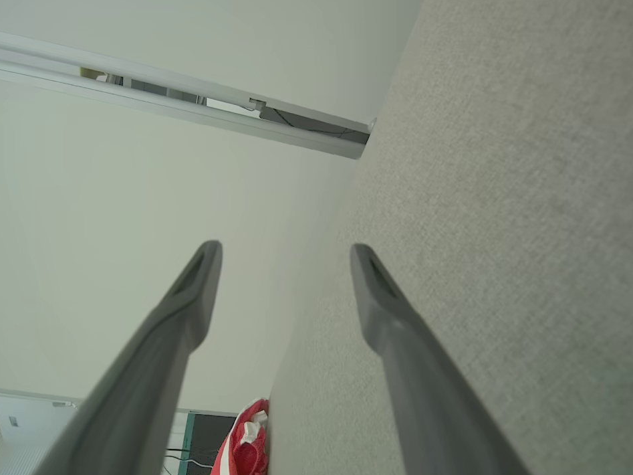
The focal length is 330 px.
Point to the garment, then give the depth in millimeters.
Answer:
(244,444), 519 millimeters

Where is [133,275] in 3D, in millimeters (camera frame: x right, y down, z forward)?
(-481, 99, 817)

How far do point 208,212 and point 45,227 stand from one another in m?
0.392

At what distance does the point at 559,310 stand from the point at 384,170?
202mm

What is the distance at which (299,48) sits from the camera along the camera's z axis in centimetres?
61.5

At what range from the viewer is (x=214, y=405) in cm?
113.6

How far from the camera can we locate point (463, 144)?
206 mm

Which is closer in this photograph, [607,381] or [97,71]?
[607,381]

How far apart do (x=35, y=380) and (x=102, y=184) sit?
0.785 metres

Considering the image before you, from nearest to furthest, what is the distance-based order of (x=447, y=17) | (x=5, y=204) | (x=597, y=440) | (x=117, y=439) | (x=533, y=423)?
1. (x=117, y=439)
2. (x=597, y=440)
3. (x=533, y=423)
4. (x=447, y=17)
5. (x=5, y=204)

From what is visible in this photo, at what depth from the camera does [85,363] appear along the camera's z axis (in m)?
0.957

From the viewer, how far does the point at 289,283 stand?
90.1 cm

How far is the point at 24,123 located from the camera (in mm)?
597

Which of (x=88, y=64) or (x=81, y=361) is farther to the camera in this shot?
(x=81, y=361)

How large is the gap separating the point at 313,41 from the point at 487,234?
58.0 cm

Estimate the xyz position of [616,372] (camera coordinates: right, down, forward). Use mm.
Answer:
(102, 46, 114)

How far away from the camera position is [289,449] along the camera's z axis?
421 mm

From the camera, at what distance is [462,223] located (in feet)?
0.636
